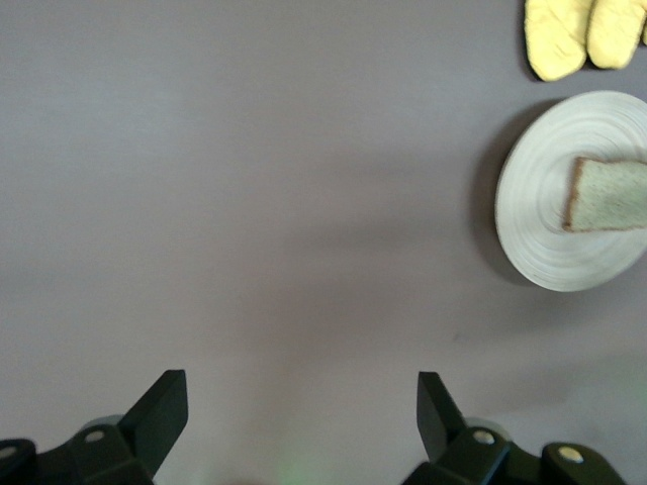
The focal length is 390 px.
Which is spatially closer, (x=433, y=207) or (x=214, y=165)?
(x=214, y=165)

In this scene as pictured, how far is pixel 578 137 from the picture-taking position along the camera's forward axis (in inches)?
22.92

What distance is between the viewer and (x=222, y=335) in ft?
1.917

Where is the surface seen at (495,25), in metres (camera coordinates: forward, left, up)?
(0.535, -0.233, 0.305)

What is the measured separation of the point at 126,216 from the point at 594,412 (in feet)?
2.995

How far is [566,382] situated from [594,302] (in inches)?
6.45

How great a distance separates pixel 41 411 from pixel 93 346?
0.130 m

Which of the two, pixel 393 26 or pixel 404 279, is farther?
pixel 404 279

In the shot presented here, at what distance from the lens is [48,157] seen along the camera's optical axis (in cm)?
48.0

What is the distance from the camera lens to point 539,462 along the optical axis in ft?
0.330

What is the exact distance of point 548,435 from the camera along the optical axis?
2.505 feet

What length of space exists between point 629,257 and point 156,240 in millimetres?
727

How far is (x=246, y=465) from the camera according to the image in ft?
2.148

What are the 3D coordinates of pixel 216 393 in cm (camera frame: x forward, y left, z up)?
(60.9, 17.1, -22.9)

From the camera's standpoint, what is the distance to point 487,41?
539 mm

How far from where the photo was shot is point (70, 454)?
9.9 centimetres

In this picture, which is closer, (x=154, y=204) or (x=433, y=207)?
(x=154, y=204)
